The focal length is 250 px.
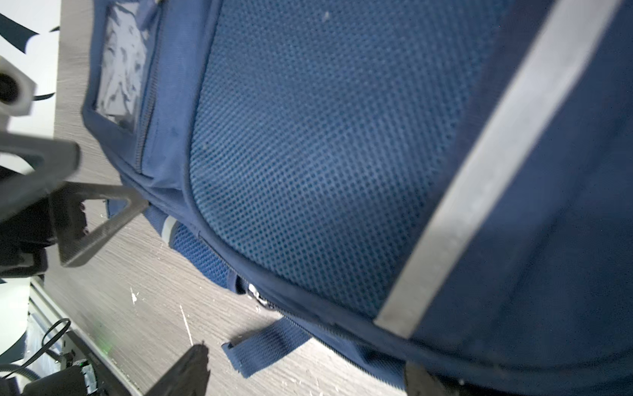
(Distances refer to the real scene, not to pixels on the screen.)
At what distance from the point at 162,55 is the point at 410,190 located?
0.144 metres

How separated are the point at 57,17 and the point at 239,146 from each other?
0.667m

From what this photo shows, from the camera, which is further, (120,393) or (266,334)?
(120,393)

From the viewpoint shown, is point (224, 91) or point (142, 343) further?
point (142, 343)

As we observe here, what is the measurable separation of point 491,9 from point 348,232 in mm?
63

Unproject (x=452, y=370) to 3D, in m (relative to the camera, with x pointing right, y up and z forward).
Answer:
(0.039, -0.047, 0.073)

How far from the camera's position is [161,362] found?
28.1cm

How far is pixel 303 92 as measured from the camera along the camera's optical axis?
88mm

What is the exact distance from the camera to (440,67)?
0.068 m

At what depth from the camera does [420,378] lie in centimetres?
7.7

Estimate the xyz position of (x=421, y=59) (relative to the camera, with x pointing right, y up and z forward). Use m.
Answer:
(0.028, 0.034, 0.070)

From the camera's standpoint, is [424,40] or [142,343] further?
[142,343]

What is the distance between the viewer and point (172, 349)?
271 mm

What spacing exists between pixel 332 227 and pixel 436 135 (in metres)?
0.040

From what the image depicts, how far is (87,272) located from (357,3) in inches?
19.81

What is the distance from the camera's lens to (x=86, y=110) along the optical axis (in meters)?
0.243

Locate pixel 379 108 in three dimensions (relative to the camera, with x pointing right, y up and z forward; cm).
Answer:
(1.8, 2.4, 7.6)

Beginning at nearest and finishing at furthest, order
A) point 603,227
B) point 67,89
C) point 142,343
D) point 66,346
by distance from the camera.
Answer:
point 603,227 → point 142,343 → point 66,346 → point 67,89

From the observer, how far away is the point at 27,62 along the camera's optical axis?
46.5 centimetres

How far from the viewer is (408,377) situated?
0.080 metres

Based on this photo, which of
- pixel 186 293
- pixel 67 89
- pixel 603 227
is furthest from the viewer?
pixel 67 89

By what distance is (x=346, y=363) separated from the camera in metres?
0.175
